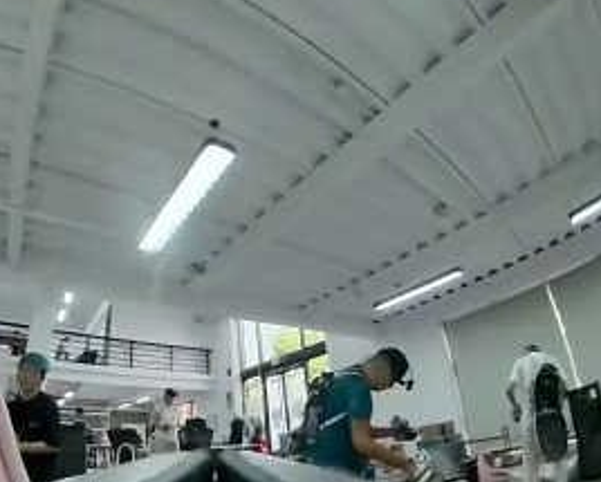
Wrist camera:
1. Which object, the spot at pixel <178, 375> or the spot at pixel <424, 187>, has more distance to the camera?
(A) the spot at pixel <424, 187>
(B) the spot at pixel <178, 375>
(B)
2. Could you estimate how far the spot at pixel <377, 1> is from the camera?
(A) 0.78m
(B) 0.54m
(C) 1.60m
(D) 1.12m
(C)
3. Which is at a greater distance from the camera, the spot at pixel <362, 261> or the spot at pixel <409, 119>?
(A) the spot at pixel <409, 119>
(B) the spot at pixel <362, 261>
(B)
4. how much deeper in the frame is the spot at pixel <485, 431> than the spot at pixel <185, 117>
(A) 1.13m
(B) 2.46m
(B)
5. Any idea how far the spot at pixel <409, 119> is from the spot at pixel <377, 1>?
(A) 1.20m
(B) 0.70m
(B)
